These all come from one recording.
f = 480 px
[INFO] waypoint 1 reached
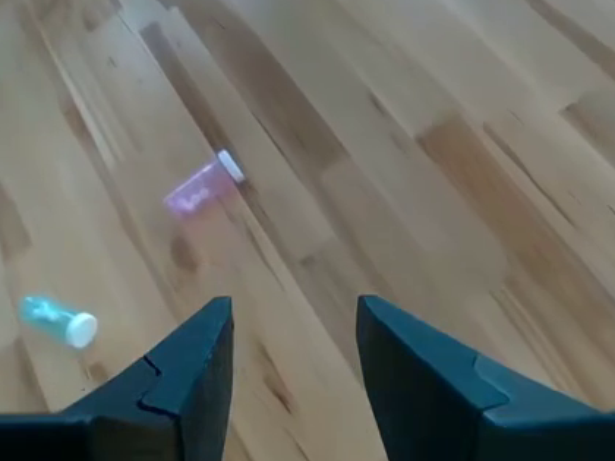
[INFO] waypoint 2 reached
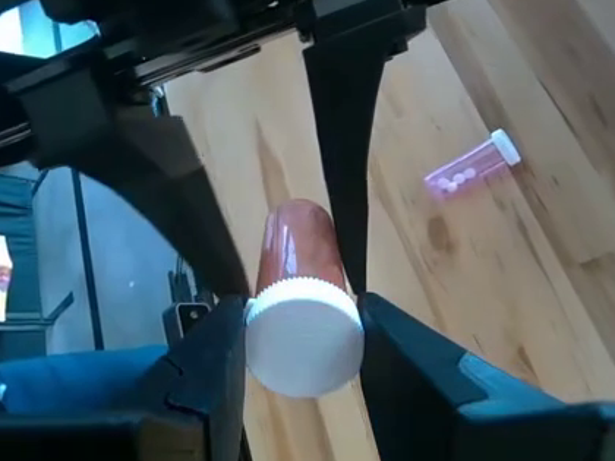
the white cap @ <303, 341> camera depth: 9.8 centimeters
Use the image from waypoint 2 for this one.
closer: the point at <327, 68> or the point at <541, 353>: The point at <327, 68>
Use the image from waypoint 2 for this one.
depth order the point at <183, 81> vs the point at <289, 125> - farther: The point at <183, 81>
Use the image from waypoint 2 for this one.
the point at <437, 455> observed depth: 7.1 centimeters
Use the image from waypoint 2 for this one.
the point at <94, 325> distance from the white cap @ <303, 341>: 198.8 centimeters
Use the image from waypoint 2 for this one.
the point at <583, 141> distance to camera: 33.6 centimeters
